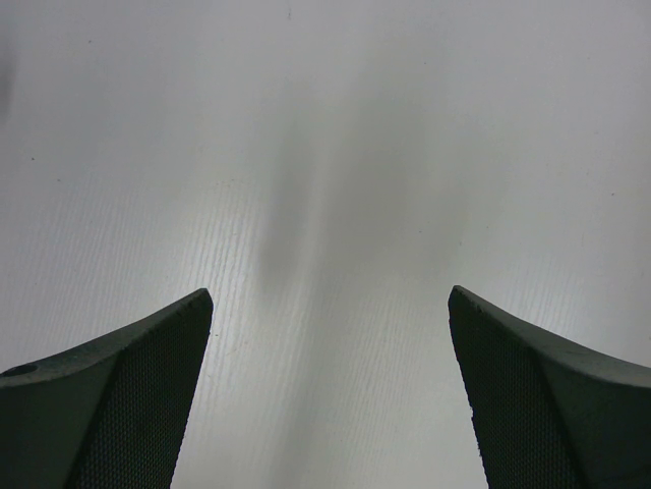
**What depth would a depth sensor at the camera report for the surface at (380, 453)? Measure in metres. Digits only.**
0.318

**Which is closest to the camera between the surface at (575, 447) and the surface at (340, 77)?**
surface at (575, 447)

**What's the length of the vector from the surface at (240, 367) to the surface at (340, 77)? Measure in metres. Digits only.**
0.233

